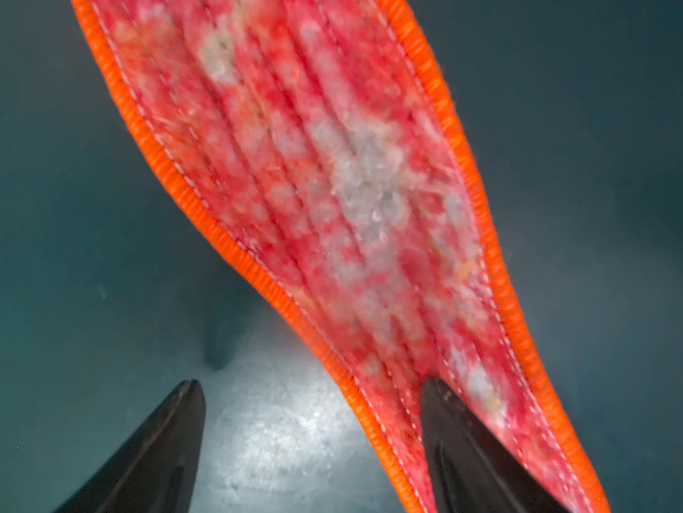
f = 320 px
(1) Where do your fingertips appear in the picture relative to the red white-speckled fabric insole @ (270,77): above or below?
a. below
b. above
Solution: a
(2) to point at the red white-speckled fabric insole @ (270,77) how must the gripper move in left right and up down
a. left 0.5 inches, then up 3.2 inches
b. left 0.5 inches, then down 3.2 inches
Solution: a
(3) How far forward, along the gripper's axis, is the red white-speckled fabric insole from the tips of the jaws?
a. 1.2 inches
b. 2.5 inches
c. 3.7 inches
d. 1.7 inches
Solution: a
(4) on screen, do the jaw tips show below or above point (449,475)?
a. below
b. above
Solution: b
